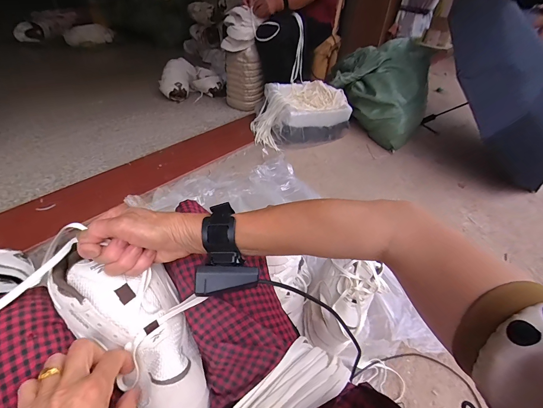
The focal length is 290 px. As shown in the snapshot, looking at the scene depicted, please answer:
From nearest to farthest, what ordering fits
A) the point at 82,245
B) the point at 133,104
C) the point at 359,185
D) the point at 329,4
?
the point at 82,245, the point at 359,185, the point at 329,4, the point at 133,104

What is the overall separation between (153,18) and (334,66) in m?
1.467

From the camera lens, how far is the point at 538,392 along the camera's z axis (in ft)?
0.540

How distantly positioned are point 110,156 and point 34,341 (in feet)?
3.204

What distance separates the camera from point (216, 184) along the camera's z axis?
1.057 metres

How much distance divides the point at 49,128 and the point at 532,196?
2.181 meters

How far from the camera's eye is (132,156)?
1145 mm

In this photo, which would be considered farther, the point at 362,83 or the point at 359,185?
the point at 362,83

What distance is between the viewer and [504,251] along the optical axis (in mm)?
1134

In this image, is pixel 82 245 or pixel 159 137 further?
pixel 159 137

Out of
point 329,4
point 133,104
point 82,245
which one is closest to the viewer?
point 82,245

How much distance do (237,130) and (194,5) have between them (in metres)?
1.304

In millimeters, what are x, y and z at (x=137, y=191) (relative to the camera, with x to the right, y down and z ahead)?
(-453, -41, 992)

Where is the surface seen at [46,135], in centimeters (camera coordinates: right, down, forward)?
(-93.6, -28.6, 121.8)

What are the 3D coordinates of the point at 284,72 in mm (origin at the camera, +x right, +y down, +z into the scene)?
(60, -616, 1368)

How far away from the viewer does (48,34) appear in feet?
6.941

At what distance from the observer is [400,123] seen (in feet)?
4.281

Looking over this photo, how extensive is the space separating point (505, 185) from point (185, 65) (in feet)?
5.683

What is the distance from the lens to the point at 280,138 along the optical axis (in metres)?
1.267

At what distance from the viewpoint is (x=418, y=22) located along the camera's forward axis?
153.6 cm

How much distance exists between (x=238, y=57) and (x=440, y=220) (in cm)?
110.8

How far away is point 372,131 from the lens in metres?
1.391

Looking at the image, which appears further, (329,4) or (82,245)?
(329,4)
